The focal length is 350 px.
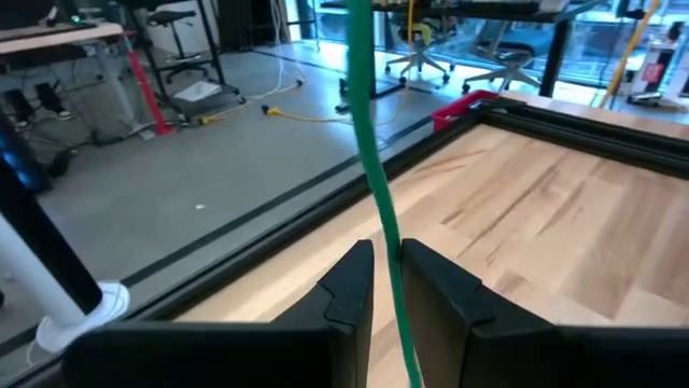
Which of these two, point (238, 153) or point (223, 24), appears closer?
point (238, 153)

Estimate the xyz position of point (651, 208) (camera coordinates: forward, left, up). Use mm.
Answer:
(393, -347, -13)

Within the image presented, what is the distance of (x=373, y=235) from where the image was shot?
1.277 feet

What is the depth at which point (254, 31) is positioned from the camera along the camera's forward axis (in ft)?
15.917

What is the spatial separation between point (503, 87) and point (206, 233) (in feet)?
8.690

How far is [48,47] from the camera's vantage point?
7.992ft

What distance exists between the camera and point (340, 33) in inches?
184.96

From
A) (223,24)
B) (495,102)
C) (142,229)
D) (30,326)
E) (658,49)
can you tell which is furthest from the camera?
(223,24)

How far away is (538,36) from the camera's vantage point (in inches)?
106.73

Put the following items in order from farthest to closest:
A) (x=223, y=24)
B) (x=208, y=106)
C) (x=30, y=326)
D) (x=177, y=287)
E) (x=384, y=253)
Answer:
(x=223, y=24) > (x=208, y=106) > (x=30, y=326) > (x=384, y=253) > (x=177, y=287)

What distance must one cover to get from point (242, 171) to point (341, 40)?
3.238m

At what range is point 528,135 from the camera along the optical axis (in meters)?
0.553

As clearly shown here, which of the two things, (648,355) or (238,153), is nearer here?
(648,355)

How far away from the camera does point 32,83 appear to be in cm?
290.6

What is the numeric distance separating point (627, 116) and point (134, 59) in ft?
10.211

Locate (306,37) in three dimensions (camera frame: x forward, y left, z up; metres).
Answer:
(5.129, 0.613, 2.366)

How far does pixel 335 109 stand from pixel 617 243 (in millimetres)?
2791

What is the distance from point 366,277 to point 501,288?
0.933 feet

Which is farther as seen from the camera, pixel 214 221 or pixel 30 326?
pixel 214 221

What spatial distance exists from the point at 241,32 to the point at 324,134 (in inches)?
121.87

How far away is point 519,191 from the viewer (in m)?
0.436

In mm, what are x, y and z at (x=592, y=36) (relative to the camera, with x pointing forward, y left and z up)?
(2838, -2017, 1327)

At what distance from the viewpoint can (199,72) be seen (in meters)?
3.928
